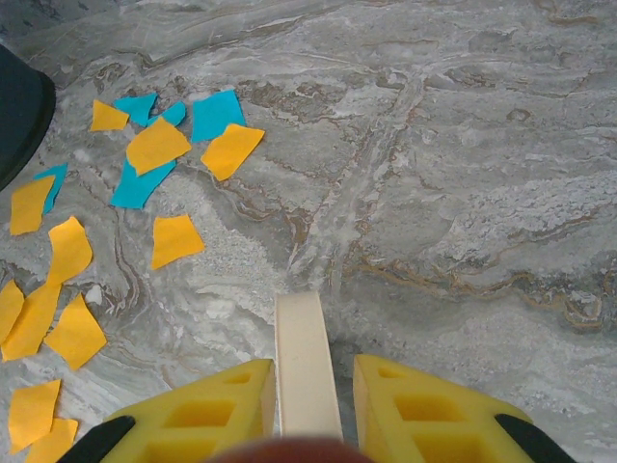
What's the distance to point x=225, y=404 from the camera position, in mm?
Around 71 mm.
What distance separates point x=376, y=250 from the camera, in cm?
Around 26.4 cm.
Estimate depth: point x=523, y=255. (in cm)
Around 23.1 cm.
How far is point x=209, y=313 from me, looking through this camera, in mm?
Around 288 mm.
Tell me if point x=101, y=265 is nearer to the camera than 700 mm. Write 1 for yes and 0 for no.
1
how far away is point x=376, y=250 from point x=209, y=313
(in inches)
Around 5.3 in.
